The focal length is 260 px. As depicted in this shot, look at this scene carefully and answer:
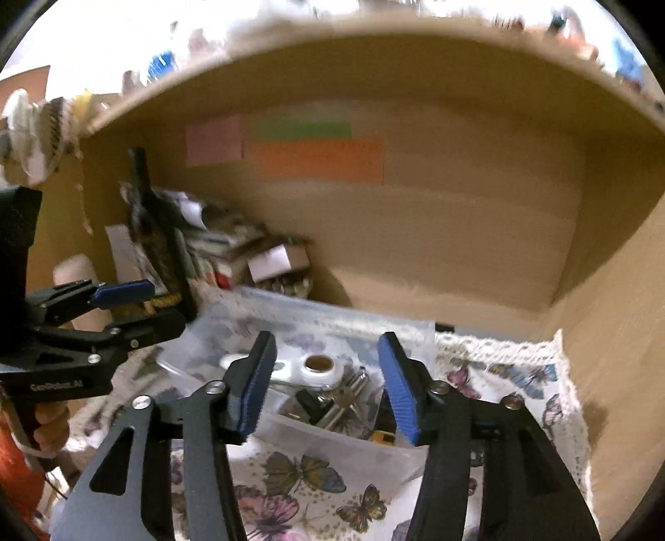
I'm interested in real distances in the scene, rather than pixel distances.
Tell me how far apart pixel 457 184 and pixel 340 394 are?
305 millimetres

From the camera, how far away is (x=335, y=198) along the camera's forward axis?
37.7 cm

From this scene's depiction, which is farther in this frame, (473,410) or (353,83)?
(353,83)

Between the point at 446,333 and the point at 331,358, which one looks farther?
the point at 446,333

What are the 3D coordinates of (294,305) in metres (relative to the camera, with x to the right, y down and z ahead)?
(-0.042, 0.038, 0.334)

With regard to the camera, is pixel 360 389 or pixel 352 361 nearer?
pixel 360 389

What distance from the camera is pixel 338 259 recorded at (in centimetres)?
42.1

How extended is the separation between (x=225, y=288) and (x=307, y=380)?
0.209 meters

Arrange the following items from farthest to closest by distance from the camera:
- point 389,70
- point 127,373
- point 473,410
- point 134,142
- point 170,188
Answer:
point 170,188
point 134,142
point 127,373
point 389,70
point 473,410

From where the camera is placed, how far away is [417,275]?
0.384 m

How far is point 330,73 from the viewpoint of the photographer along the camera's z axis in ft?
0.620

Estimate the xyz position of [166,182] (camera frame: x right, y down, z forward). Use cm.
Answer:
(-36.5, -21.4, 47.6)

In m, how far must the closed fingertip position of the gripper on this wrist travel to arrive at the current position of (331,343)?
0.225

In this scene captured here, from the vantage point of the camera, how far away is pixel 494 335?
32.5cm

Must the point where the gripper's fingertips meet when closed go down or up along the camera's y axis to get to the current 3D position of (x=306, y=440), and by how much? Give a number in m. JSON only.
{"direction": "down", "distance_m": 0.127}

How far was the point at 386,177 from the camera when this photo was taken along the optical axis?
13.20 inches

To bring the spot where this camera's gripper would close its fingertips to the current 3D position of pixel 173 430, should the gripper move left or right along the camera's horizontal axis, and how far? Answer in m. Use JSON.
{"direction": "left", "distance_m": 0.050}

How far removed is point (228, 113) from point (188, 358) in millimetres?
400

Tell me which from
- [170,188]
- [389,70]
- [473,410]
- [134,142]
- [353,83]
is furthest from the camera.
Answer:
[170,188]

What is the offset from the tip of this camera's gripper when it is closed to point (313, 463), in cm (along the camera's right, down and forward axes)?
(-1.3, 13.9, 6.5)

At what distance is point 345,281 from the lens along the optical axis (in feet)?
1.422

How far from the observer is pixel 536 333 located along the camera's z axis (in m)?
0.333

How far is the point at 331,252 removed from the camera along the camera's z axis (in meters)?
0.420

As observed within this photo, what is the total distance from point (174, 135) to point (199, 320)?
1.278 feet

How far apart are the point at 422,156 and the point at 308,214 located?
0.648 feet

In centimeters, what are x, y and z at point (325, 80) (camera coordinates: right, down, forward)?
(-0.1, -20.8, 21.6)

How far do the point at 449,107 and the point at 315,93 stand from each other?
7.07 inches
